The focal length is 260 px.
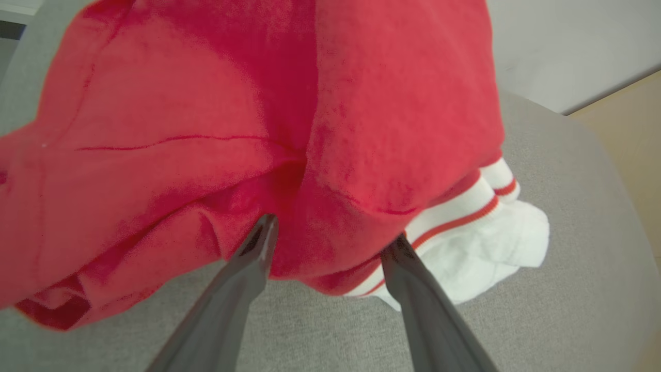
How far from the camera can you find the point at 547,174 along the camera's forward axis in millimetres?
250

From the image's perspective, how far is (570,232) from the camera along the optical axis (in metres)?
0.228

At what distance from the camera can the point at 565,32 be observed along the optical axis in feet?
1.419

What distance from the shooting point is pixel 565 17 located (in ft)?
1.337

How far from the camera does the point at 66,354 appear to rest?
4.32 inches

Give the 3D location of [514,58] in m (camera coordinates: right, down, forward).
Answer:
(0.384, -0.305, 0.496)

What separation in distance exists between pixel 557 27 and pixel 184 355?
69.0cm

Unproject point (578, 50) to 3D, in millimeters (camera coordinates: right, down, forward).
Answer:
(499, -310, 461)

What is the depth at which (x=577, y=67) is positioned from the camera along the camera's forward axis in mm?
494

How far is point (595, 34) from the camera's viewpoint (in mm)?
427

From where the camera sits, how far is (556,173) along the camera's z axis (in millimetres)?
257

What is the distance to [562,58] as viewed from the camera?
0.481 metres

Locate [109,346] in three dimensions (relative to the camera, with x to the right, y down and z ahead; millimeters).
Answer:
(-96, 62, 106)
